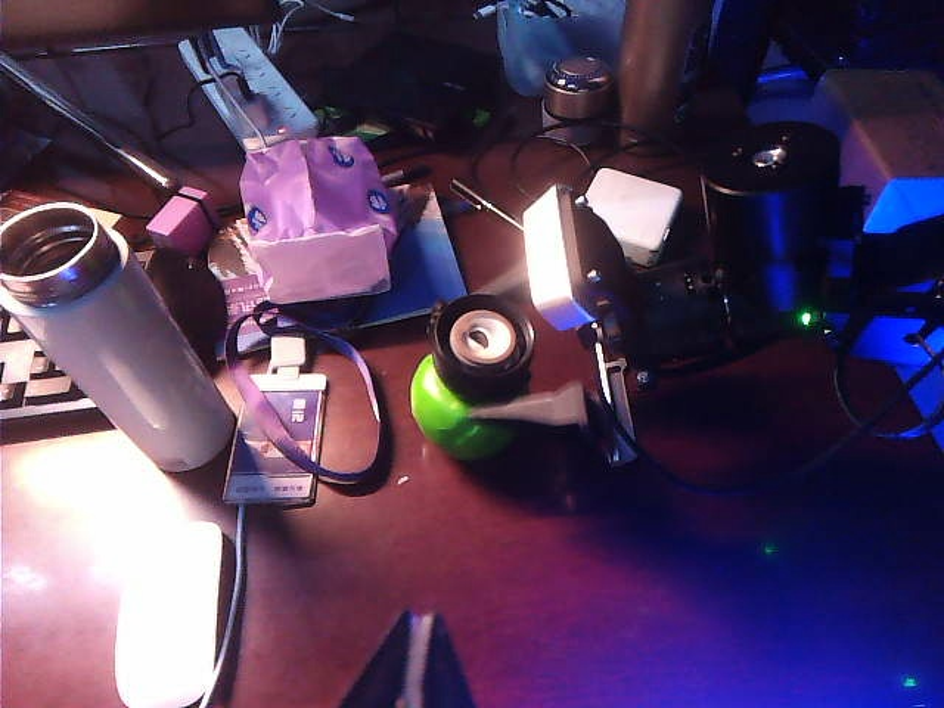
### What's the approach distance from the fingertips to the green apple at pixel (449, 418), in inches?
roughly 11.4 inches

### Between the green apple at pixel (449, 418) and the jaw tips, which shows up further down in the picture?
the jaw tips

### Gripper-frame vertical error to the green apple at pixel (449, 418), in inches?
down 6.4 inches

